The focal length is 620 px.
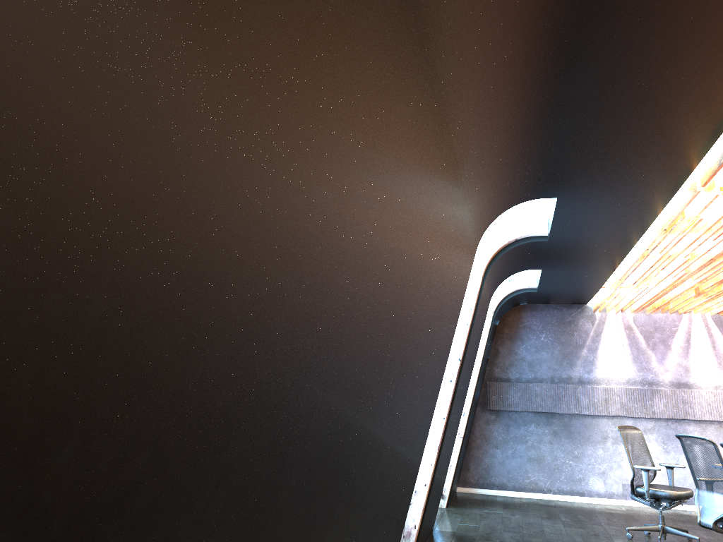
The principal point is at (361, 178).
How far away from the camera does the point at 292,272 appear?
145cm

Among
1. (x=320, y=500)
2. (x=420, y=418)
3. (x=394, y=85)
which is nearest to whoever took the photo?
(x=394, y=85)

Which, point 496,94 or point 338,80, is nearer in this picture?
point 338,80

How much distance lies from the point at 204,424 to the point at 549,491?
33.8 feet

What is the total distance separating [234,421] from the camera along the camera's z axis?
1.32 m

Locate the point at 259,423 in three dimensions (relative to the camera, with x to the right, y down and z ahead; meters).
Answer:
(-0.24, 0.58, 1.46)

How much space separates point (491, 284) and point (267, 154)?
6271 millimetres

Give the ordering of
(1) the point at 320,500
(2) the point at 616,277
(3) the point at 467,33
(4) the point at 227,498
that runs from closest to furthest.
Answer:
(4) the point at 227,498 < (1) the point at 320,500 < (3) the point at 467,33 < (2) the point at 616,277

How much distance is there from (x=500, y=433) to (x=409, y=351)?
8179mm

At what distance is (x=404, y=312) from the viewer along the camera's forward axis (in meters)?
2.80

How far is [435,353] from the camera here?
4.04 meters

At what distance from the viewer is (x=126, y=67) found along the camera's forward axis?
783mm

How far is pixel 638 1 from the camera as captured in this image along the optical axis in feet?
8.37

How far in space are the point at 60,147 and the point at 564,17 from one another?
2402 millimetres

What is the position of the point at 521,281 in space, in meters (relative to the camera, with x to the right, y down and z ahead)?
(2.43, 1.57, 9.40)

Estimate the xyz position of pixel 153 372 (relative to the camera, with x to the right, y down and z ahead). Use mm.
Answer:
(-332, 312, 990)

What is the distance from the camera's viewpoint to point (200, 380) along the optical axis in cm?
114

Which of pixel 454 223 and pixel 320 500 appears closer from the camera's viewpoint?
pixel 320 500

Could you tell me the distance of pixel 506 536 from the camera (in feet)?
23.0

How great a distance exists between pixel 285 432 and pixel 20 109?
4.11 feet

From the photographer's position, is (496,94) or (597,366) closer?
(496,94)

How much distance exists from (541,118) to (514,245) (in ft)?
10.0

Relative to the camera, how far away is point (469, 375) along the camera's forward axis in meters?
7.26
